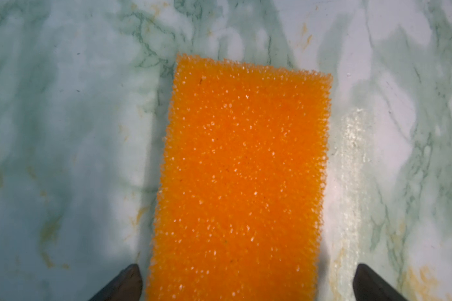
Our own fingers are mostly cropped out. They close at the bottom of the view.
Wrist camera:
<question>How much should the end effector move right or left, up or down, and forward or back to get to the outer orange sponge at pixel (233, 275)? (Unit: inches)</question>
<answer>Reaching the outer orange sponge at pixel (233, 275) means the fingers travel 0.2in to the left, 0.2in up and 0.1in back.</answer>
